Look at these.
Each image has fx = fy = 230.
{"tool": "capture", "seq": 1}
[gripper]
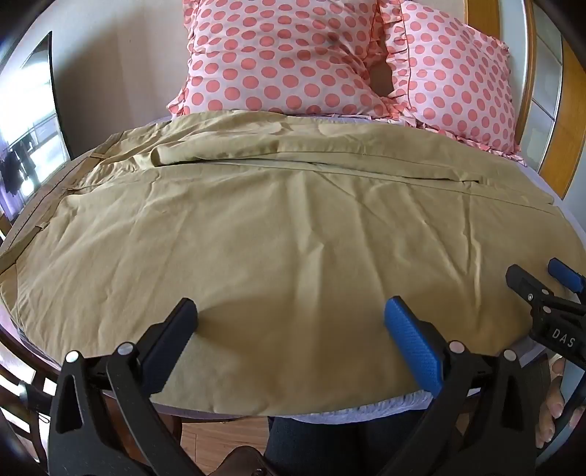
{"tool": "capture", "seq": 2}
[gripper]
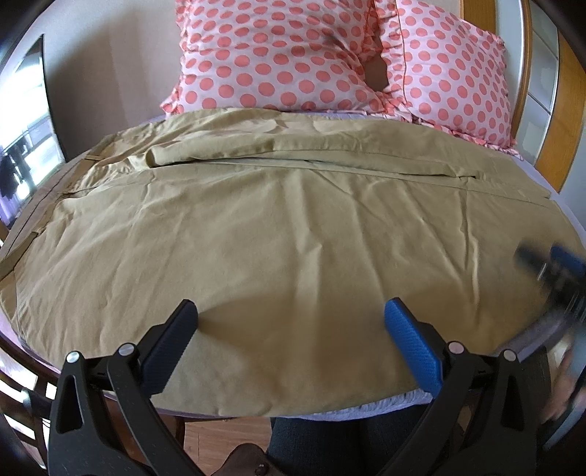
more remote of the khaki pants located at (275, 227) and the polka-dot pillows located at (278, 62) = polka-dot pillows
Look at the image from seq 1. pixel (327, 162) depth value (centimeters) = 21
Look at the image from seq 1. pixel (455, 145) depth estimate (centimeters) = 26
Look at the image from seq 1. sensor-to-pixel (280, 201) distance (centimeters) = 18
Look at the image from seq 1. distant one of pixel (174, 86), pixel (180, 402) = pixel (174, 86)
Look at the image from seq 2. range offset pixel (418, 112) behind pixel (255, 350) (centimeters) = 26
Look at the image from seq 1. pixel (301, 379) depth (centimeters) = 9
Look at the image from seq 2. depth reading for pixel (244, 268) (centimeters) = 14
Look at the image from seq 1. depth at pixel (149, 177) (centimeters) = 20
